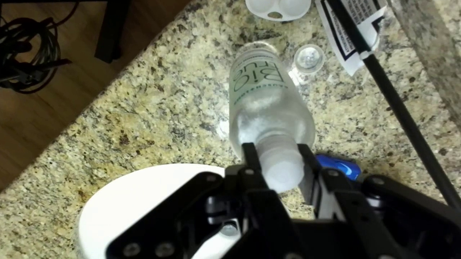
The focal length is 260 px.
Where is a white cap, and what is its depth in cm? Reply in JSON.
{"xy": [281, 158], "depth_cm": 14.7}
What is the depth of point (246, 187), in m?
0.113
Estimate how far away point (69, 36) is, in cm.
118.5
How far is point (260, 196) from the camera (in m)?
0.100
